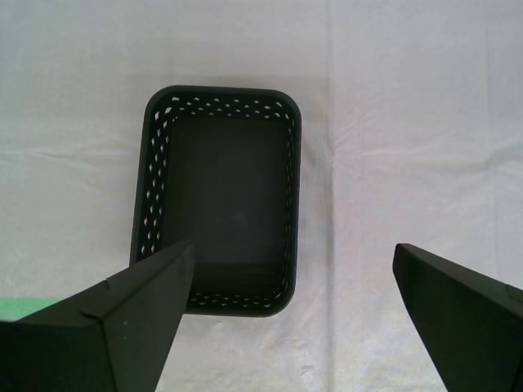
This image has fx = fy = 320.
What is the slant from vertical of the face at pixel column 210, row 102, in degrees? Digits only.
4
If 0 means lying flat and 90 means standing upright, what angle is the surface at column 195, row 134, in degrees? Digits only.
1
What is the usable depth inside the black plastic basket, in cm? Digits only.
5.4
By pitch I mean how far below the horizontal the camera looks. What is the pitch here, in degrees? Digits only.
83
